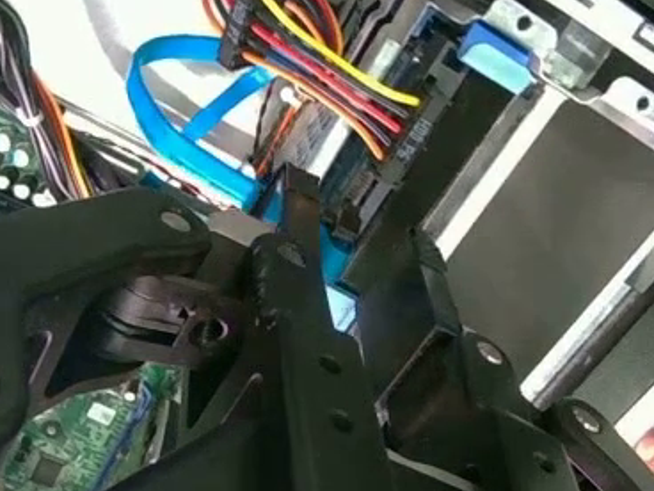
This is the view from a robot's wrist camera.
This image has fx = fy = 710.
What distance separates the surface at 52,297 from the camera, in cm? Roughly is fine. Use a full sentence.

The camera is separated from the surface at 52,297 by 9 centimetres.

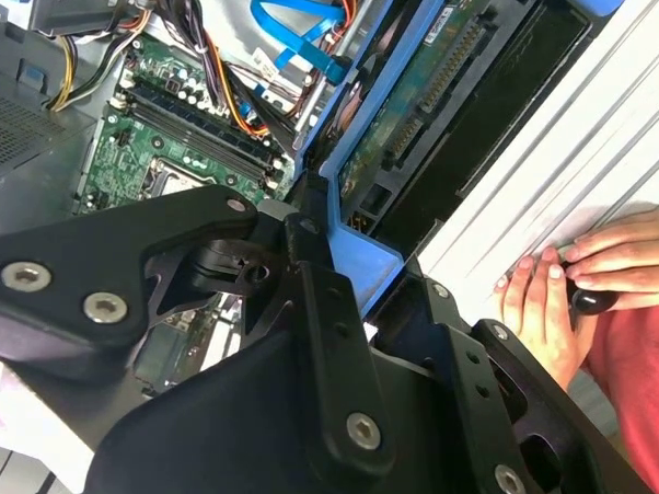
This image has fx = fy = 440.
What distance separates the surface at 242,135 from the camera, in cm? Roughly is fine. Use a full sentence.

The camera is separated from the surface at 242,135 by 39 centimetres.

